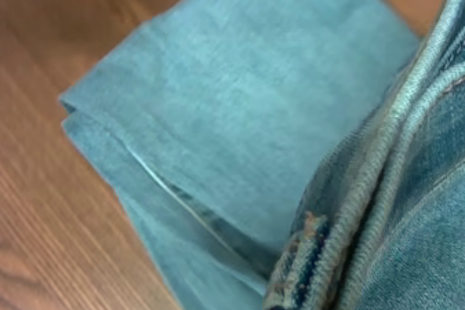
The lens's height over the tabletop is 26.5 cm.
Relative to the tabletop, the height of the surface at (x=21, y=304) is 0.0 cm.
